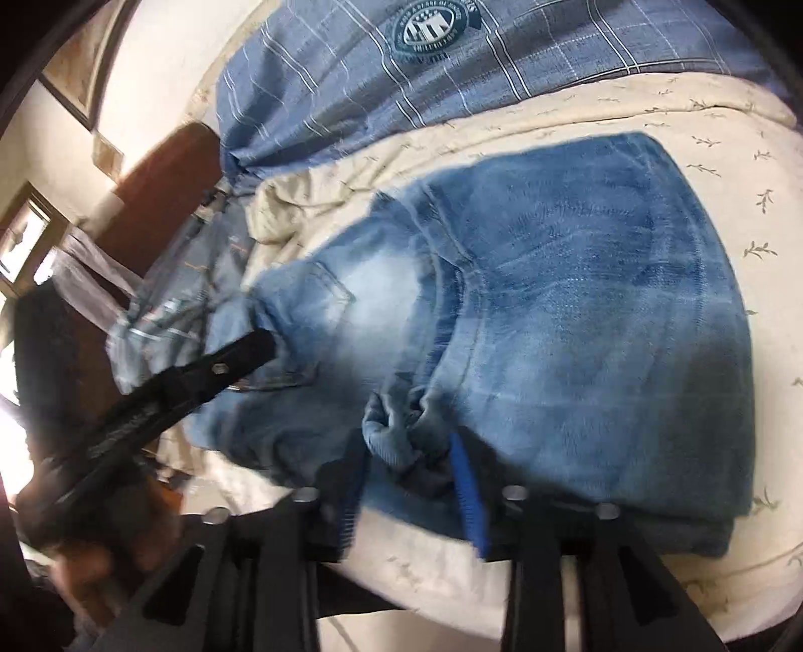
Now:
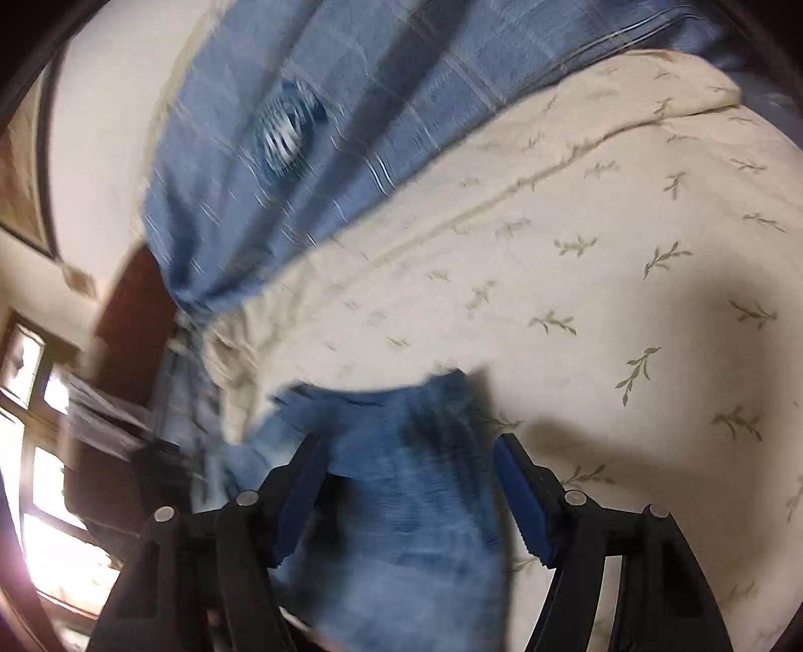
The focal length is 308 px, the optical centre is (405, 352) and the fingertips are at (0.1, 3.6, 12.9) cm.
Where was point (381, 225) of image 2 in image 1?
[511, 113]
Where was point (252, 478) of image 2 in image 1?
[297, 296]
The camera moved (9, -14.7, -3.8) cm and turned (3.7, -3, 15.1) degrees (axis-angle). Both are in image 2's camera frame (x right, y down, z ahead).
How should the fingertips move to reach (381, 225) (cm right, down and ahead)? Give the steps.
Same point in image 1: (511, 113)
Lens distortion: too large to triangulate
Estimated depth ~ 31.3 cm
Right of the camera ~ -2.6 cm
Down from the camera ~ -13.7 cm
Offset = (right, down, depth) - fingertips = (-2.6, -13.7, 31.3) - (0.1, 3.6, 12.9) = (-2.7, -17.3, 18.4) cm
Would closing now pinch that exact spot? no
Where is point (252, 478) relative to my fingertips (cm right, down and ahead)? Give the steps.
Same point in image 1: (297, 296)
Lens distortion: too large to triangulate
Estimated depth ~ 28.7 cm
Right of the camera ~ -16.8 cm
Down from the camera ~ 13.8 cm
Offset = (right, down, depth) - fingertips = (-16.8, 13.8, 28.7) - (0.1, 3.6, 12.9) = (-16.9, 10.2, 15.8) cm
Would closing now pinch that exact spot? no
